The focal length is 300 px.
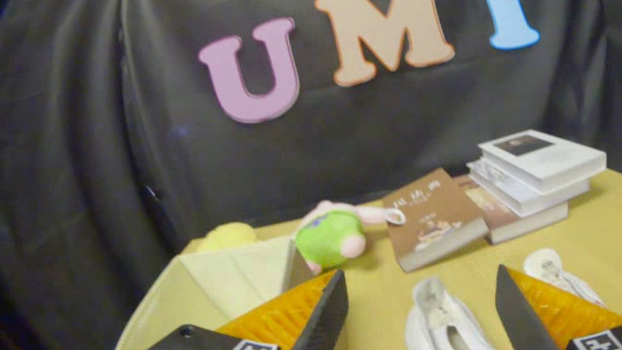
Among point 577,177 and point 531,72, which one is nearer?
point 577,177

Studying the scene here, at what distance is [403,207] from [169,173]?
716 millimetres

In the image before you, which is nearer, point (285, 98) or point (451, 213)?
point (451, 213)

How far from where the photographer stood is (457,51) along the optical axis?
26.49 inches

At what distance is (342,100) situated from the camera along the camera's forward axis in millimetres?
776

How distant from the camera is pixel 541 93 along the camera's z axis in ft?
2.100

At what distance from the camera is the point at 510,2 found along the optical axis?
22.77 inches

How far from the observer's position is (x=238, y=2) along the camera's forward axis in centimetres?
72.0

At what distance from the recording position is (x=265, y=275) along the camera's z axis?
405 mm

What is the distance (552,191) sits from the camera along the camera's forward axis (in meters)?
0.373

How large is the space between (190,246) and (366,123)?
689mm

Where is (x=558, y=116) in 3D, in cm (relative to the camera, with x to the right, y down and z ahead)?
(71.5, -20.0, 66.1)

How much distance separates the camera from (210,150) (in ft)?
2.888

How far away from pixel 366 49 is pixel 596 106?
738 millimetres

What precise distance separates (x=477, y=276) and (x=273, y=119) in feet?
2.171

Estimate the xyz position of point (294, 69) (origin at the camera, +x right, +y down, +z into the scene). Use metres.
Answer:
(-0.058, -0.311, 0.766)

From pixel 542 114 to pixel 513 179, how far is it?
415 millimetres

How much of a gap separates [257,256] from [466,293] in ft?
0.938

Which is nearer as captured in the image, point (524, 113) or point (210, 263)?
point (210, 263)

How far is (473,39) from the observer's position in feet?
2.132

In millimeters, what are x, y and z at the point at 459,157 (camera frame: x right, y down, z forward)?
(410, -53, 770)
